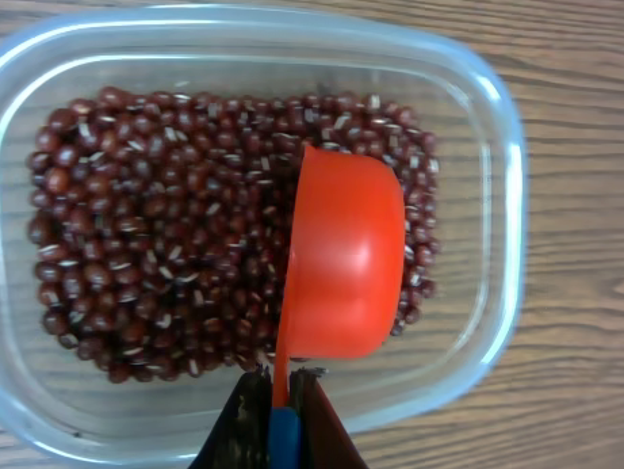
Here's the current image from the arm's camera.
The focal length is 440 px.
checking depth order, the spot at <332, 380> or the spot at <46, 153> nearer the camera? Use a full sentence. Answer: Of the spot at <332, 380> and the spot at <46, 153>, the lower depth value goes to the spot at <46, 153>.
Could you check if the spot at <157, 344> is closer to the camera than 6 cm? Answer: no
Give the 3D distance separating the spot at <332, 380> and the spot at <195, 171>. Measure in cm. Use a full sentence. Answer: The Euclidean distance from the spot at <332, 380> to the spot at <195, 171> measures 12.1 cm.
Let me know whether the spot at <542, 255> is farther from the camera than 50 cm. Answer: no
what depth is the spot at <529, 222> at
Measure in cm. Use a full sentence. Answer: The range from the camera to the spot at <529, 222> is 23.8 cm.
